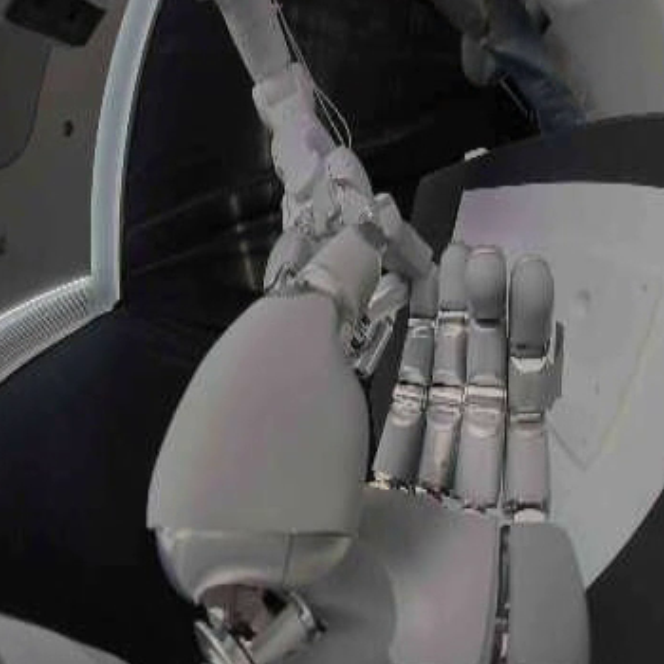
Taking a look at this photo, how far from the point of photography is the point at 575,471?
12.0 cm

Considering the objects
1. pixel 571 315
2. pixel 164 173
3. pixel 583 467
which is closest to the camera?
pixel 583 467

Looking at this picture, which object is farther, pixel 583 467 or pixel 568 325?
pixel 568 325

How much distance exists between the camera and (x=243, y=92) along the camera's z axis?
1.234 metres

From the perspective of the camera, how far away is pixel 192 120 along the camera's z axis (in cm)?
130.1

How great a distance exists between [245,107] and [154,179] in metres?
0.780

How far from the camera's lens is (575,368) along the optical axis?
0.446 feet

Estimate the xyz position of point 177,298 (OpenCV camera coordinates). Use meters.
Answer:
(-1.199, -0.206, 1.801)

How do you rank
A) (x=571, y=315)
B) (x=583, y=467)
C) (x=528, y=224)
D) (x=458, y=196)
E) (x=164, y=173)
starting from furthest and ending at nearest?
(x=164, y=173) → (x=458, y=196) → (x=528, y=224) → (x=571, y=315) → (x=583, y=467)

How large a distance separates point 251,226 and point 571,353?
1.676 m

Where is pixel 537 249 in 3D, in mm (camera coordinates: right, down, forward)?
(199, -67, 195)

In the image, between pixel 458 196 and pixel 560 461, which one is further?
pixel 458 196

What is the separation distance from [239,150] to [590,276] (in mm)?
1681

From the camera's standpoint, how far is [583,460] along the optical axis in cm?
11.6

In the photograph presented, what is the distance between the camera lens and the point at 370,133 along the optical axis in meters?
1.214

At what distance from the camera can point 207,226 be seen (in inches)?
61.92

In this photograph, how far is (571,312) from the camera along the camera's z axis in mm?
147

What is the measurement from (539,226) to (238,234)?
1.672 meters

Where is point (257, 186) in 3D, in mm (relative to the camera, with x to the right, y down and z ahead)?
(-467, -703, 1450)

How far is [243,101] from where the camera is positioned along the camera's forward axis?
1.255m

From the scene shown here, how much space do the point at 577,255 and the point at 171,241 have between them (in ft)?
6.736

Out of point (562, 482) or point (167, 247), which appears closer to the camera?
point (562, 482)

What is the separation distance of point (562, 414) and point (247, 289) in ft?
5.973
